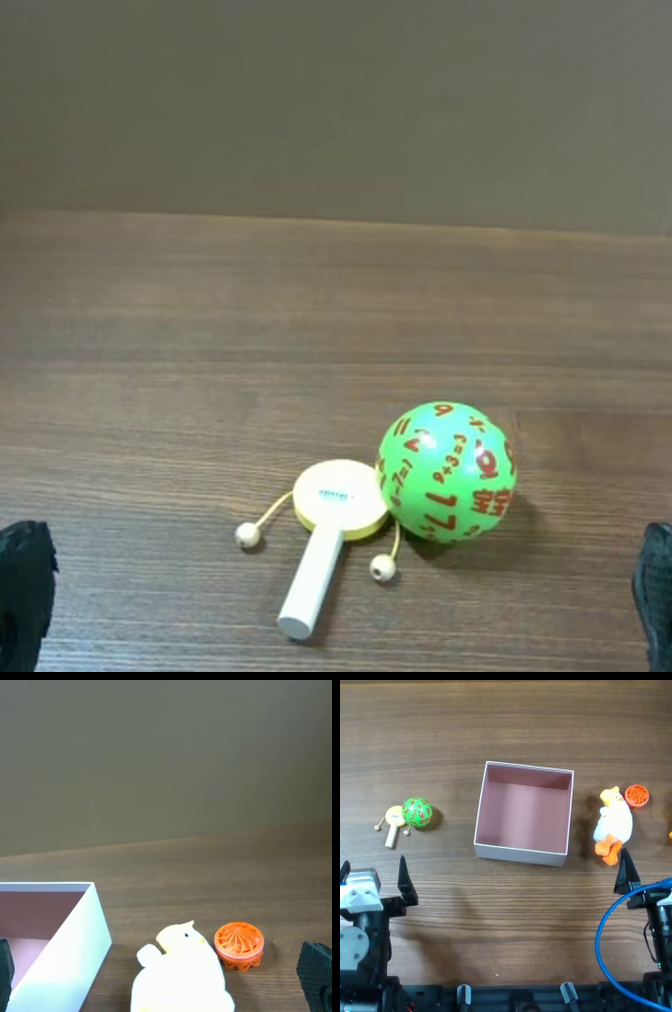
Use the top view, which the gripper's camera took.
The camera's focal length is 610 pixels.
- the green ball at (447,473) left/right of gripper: right
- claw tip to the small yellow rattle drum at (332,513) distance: 8 in
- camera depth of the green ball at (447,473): 10 in
